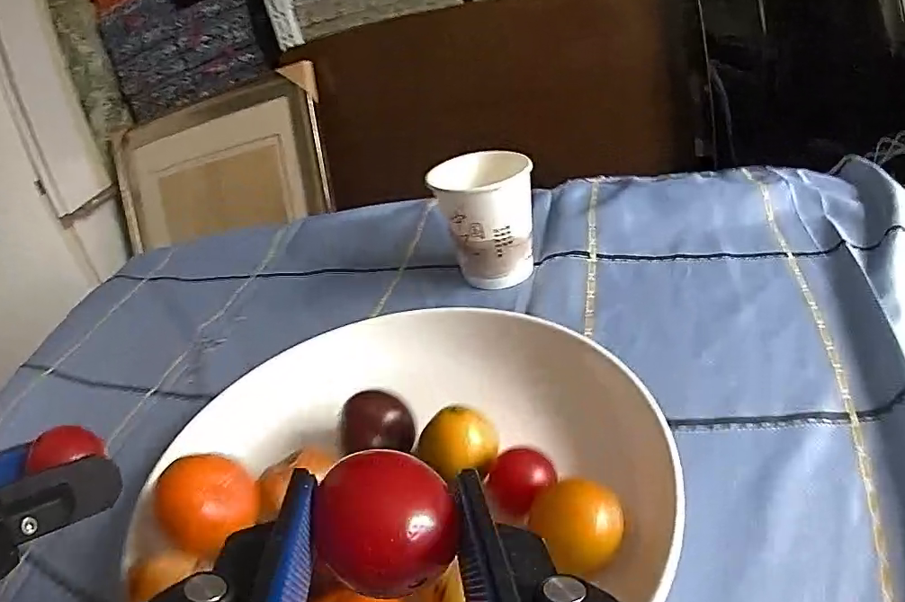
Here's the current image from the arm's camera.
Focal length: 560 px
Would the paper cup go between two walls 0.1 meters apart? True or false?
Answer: True.
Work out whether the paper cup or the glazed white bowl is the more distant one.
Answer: The paper cup lies farther out.
